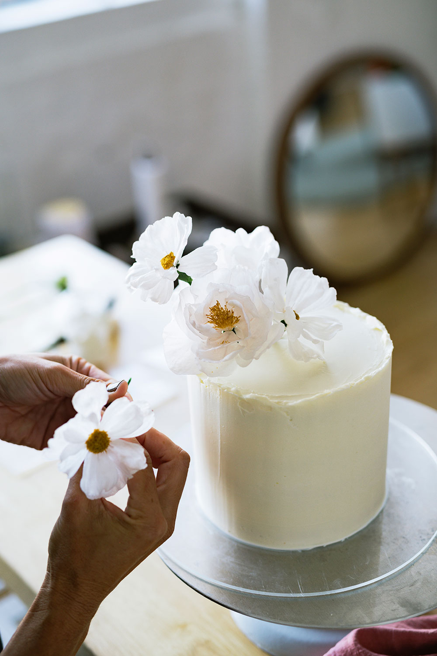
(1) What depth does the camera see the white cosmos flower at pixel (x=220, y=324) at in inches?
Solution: 26.7 in.
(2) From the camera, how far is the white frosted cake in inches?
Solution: 28.2 in.
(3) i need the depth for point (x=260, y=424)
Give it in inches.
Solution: 28.1 in.
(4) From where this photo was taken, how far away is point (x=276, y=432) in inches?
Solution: 28.1 in.
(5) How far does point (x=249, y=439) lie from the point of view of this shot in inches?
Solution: 28.6 in.
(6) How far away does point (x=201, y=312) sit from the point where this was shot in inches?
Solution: 26.6 in.
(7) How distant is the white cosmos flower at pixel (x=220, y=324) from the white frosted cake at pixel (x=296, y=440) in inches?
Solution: 4.2 in.
